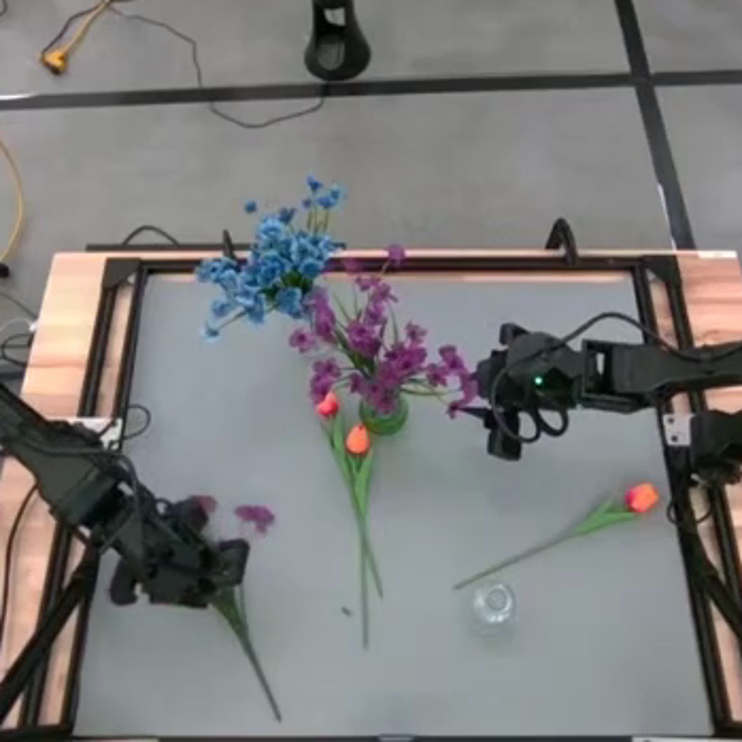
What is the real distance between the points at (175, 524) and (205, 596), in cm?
9.3
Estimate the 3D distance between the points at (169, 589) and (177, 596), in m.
0.15
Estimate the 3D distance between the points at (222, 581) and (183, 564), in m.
0.09
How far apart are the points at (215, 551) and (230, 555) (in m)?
0.03
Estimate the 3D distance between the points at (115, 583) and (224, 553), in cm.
15.2
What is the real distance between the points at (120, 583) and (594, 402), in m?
0.61
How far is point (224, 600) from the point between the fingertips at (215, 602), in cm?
2.6
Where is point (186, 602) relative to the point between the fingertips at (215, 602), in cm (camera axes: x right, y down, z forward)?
-3.0, -1.1, -3.0
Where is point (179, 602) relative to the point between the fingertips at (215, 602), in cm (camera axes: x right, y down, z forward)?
-3.5, -1.4, -3.9
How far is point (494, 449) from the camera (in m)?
0.88
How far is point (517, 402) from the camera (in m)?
0.87
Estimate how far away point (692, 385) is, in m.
0.76
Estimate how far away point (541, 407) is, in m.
0.87
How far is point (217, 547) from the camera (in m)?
0.80
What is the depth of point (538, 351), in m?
0.79
